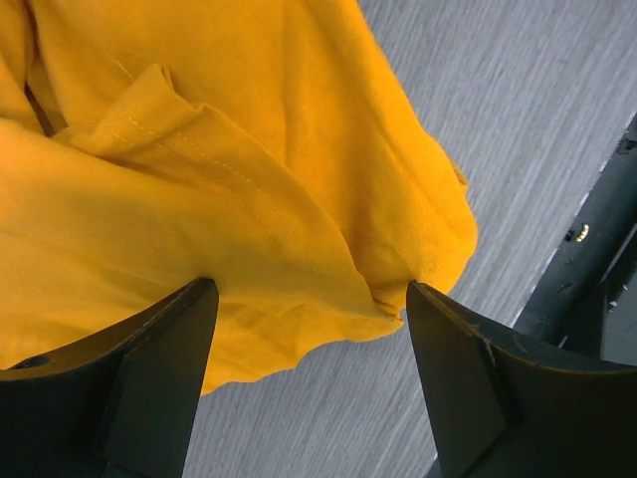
- How much larger is the depth of the dark rail seen at [587, 249] than that of the spot at [340, 195]? Measure in inches. A rough figure will do.
- Along the depth axis, the dark rail seen at [587, 249] lies beyond the spot at [340, 195] by 2 inches.
- How much larger is the depth of the shirt seen at [199, 179] than that of the spot at [111, 444]? Measure in inches. A rough figure will do.
- Along the depth axis, the shirt seen at [199, 179] lies beyond the spot at [111, 444] by 2 inches.
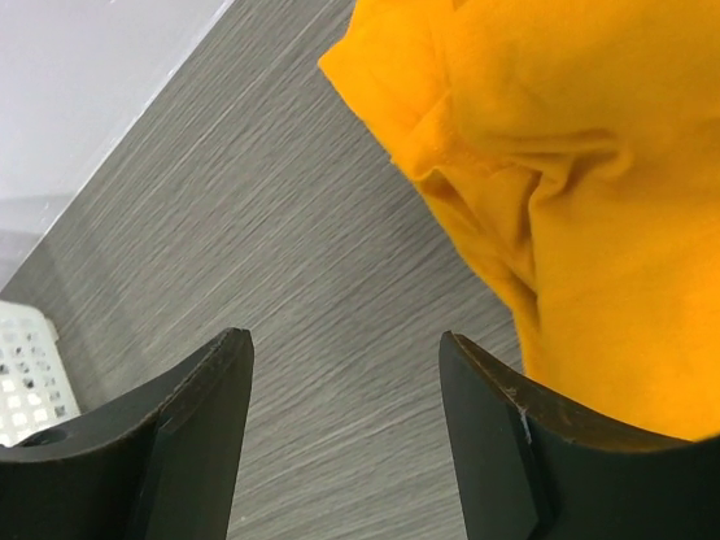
- How much larger is the depth of the spot at [179, 165] than that of the spot at [446, 384]? Measure in inches. A rough figure will do.
- Along the depth axis, the spot at [179, 165] lies beyond the spot at [446, 384] by 5 inches.
- How much larger is the depth of the spot at [1, 200] than that of the spot at [278, 464]? Measure in inches. A rough figure will do.
- Along the depth axis, the spot at [1, 200] lies beyond the spot at [278, 464] by 2 inches.
